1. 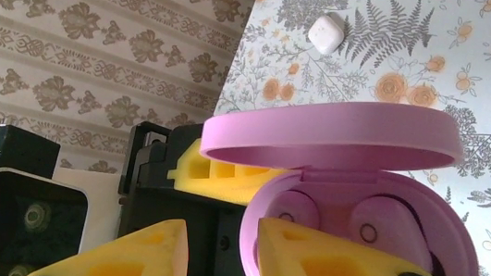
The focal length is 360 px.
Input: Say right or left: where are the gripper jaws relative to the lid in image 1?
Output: Left
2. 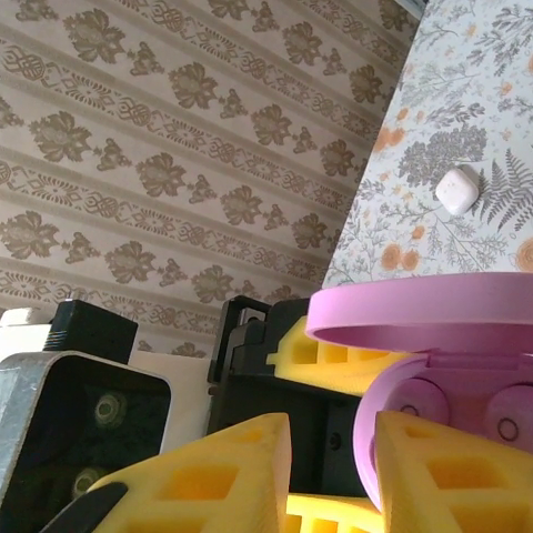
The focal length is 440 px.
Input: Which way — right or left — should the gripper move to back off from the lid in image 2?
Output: Left
